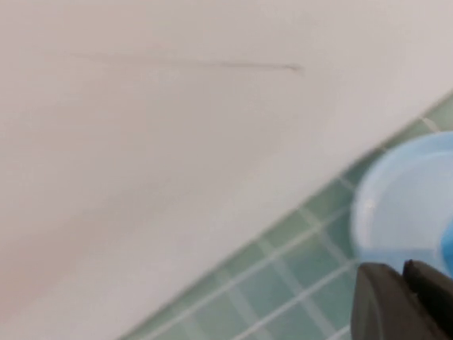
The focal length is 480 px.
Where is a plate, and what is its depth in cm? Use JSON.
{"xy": [400, 210], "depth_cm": 43.0}
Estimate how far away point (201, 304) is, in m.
0.43
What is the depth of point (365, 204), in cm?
43.5
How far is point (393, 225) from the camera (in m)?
0.42
